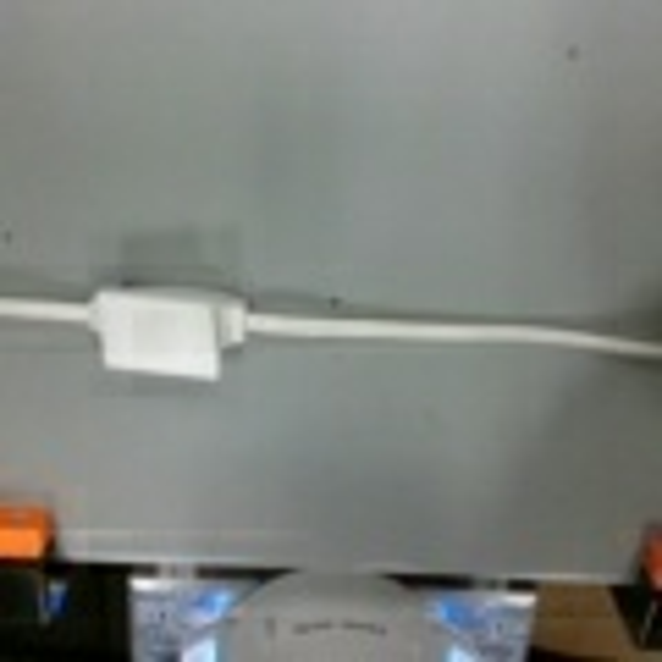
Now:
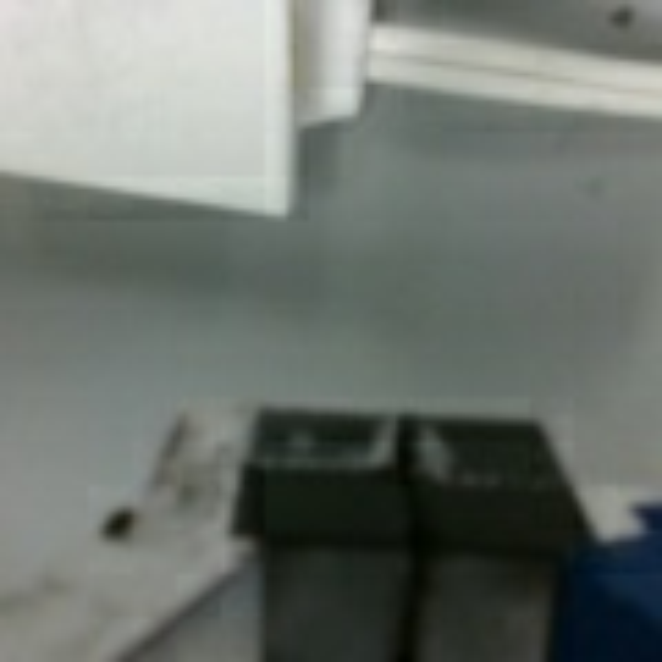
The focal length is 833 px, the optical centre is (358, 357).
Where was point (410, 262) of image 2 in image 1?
[274, 387]
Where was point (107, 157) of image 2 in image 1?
[158, 363]
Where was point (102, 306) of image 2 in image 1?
[152, 410]
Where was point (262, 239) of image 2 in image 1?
[214, 382]
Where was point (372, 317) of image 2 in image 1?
[261, 410]
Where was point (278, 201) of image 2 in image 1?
[212, 375]
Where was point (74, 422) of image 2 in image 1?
[140, 459]
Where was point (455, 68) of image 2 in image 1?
[274, 325]
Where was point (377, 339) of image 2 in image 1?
[264, 418]
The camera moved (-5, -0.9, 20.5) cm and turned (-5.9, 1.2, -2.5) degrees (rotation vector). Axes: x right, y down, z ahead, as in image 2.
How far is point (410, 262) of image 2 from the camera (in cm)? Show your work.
Same point in image 1: (274, 387)
Lens distortion: small
With the camera's turn undone = (274, 387) rotated by (5.9, -1.2, 2.5) degrees = (257, 297)
Shift in x = 257 - 410 = -153 px
Pixels from centre = 257 - 358 = -101 px
Depth = (focal length · move right - pixels from centre · move ahead) / shift = (833 · (-5) - (-101) · 20.5) / (-153) = (-4165 - (-2070.5)) / (-153) = -2094.5 / (-153) = 13.7 cm
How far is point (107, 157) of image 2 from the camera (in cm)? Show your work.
Same point in image 1: (158, 363)
Lens distortion: small
With the camera's turn undone = (158, 363) rotated by (5.9, -1.2, 2.5) degrees = (140, 268)
Shift in y = 268 - 157 = 111 px
Pixels from centre = 268 - 357 = -89 px
Depth = (focal length · move down - pixels from centre · move ahead) / shift = (833 · (-0.9) - (-89) · 20.5) / 111 = (-749.7 - (-1824.5)) / 111 = 1074.8 / 111 = 9.7 cm
